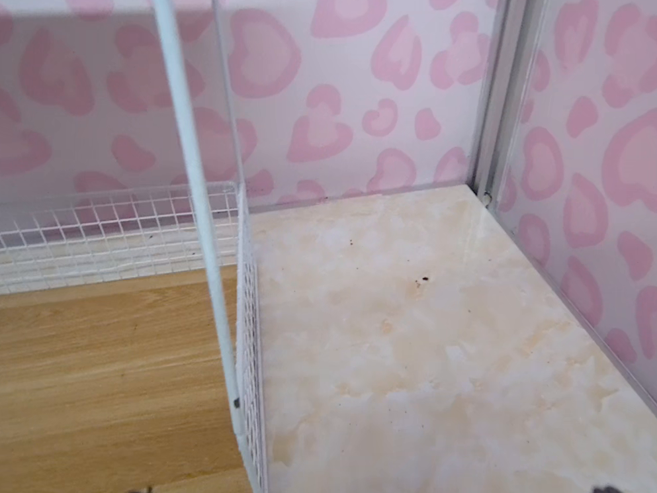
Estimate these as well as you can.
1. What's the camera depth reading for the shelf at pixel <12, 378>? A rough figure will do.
12 in.
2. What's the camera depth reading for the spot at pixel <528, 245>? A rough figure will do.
19 in.
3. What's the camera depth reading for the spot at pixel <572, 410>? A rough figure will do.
11 in.
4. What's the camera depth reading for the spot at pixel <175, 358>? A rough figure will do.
12 in.
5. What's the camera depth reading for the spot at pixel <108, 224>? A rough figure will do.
18 in.
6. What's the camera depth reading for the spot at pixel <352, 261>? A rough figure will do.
16 in.
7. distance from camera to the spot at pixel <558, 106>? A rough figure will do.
16 in.
